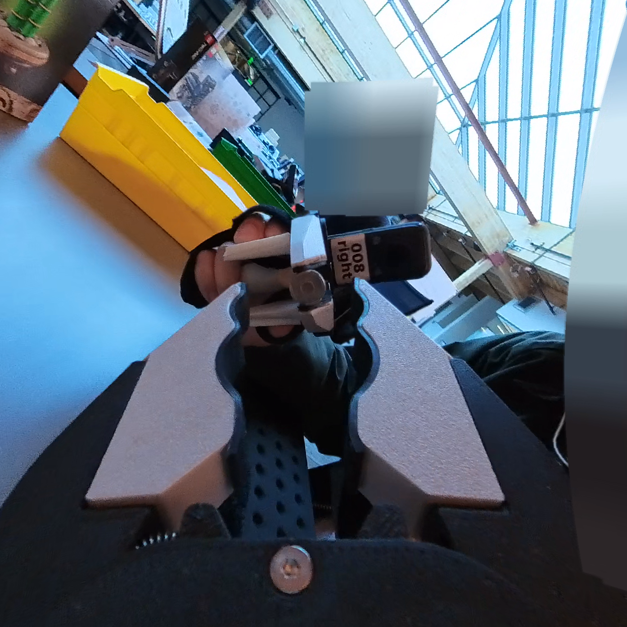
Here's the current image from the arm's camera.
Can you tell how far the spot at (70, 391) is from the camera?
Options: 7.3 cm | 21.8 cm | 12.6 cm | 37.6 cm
21.8 cm
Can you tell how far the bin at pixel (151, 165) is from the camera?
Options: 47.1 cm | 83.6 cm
47.1 cm
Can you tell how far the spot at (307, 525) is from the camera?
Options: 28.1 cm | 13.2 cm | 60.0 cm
28.1 cm
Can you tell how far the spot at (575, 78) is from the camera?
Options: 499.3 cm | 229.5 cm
499.3 cm
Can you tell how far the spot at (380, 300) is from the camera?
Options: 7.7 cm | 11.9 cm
11.9 cm
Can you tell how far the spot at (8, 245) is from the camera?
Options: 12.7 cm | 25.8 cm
25.8 cm
